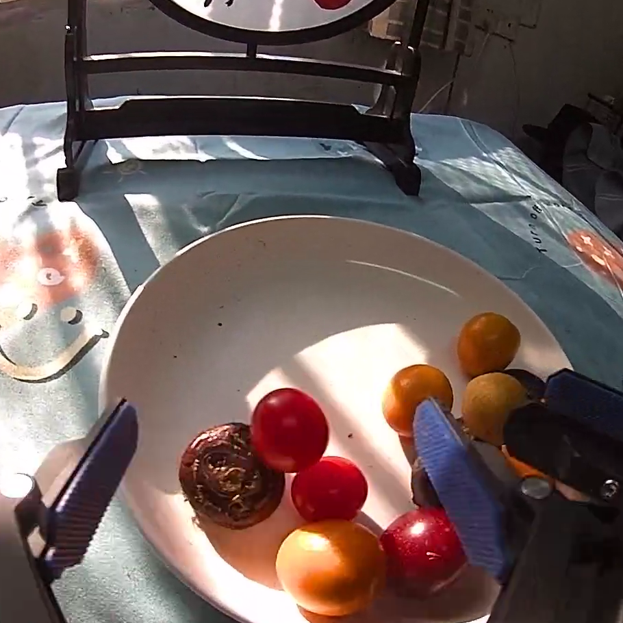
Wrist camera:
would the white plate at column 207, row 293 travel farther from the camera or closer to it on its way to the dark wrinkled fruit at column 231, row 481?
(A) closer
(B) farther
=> A
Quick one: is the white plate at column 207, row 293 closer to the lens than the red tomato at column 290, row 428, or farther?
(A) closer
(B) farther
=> B
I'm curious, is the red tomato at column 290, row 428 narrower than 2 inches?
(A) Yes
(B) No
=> A
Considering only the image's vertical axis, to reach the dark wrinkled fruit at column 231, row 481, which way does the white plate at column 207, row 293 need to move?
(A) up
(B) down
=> B
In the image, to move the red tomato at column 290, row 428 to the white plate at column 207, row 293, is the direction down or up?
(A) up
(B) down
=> A
